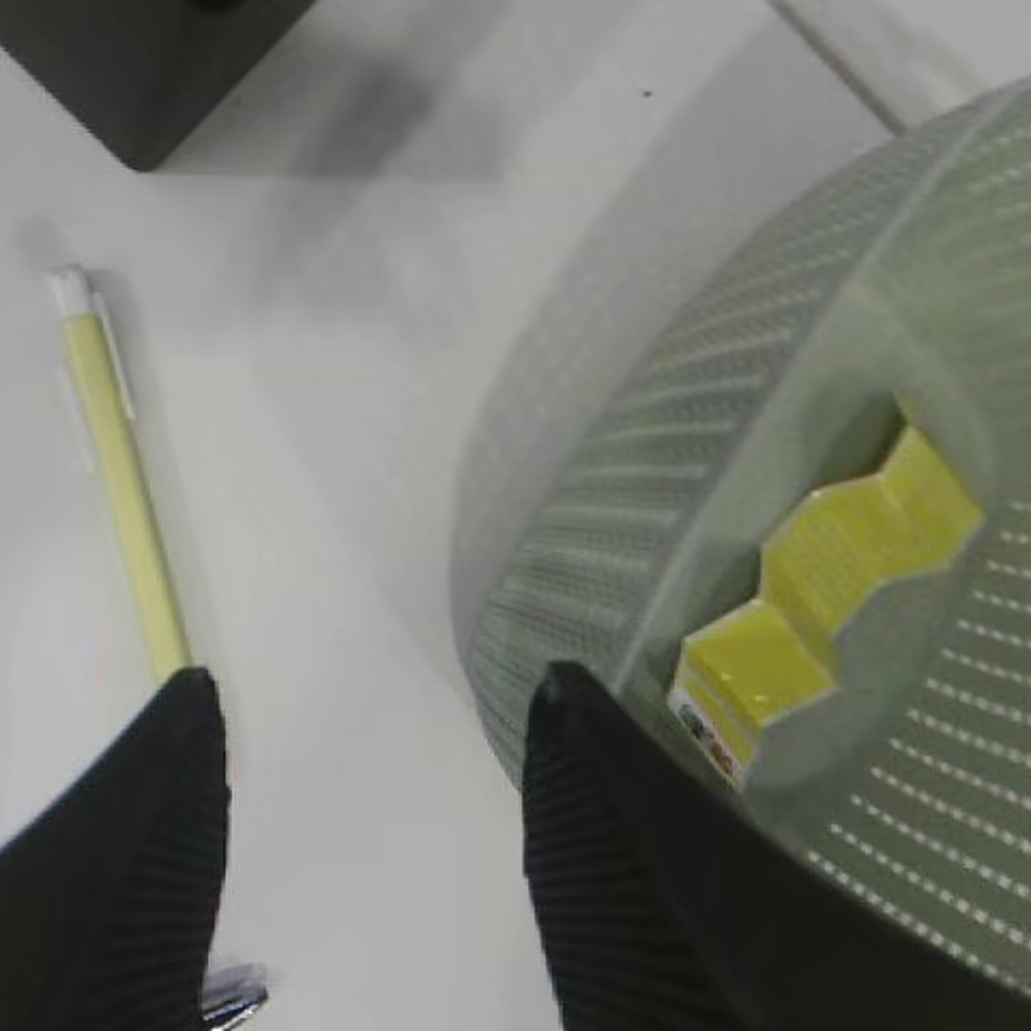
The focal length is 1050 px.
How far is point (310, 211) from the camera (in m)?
0.267
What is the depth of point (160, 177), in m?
0.256
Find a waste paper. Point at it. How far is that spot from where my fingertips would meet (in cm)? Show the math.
Where the fingertips would meet: at (372, 696), depth ~ 12.1 cm
Waste paper: at (819, 591), depth ~ 30.9 cm
Ahead = object depth - fingertip depth = 30.9 - 12.1 = 18.8 cm
Right of the fingertips ~ 12.9 cm
Down from the fingertips ~ 0.9 cm
Total distance = sqrt(ahead**2 + right**2 + down**2) = sqrt(18.8**2 + 12.9**2 + 0.9**2) = 22.8 cm
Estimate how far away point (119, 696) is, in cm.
25.2
